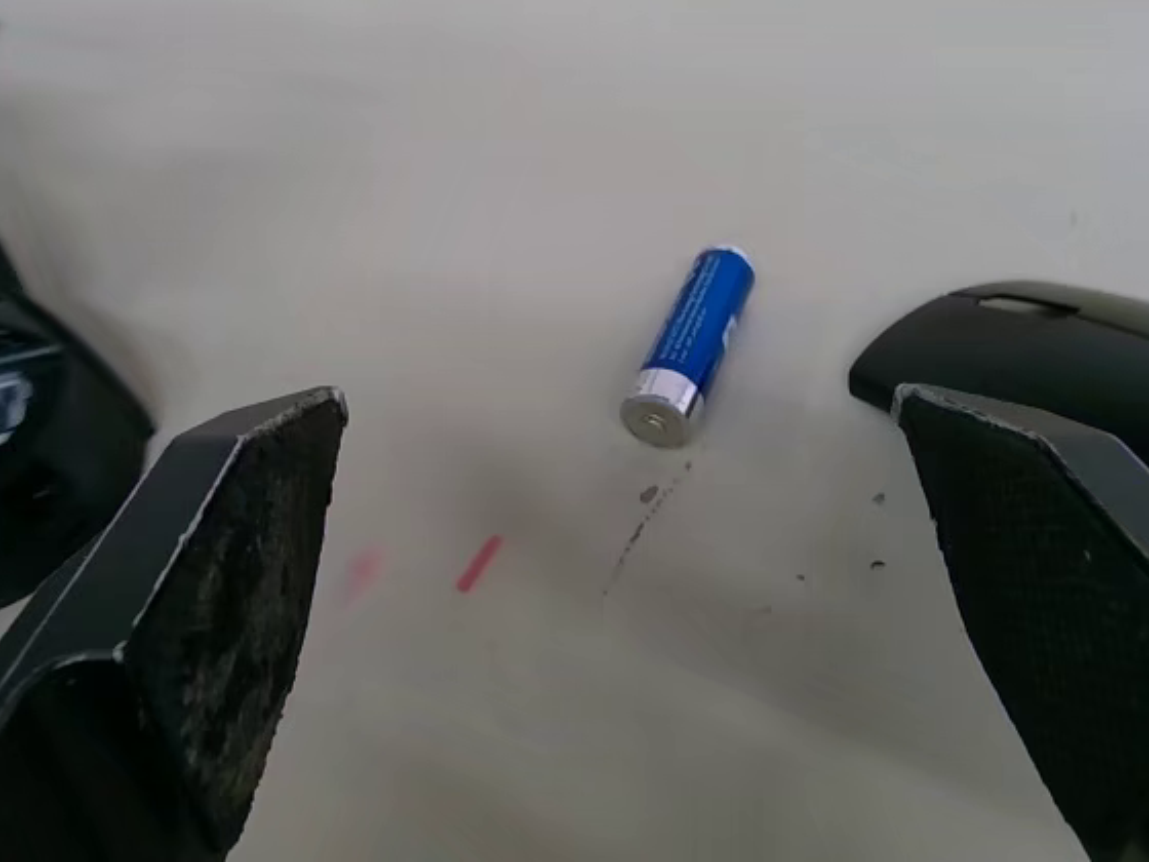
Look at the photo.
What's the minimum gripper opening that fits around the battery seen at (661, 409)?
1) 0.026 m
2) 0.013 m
2

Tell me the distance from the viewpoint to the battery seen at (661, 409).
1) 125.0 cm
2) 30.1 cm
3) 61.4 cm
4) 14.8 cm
4

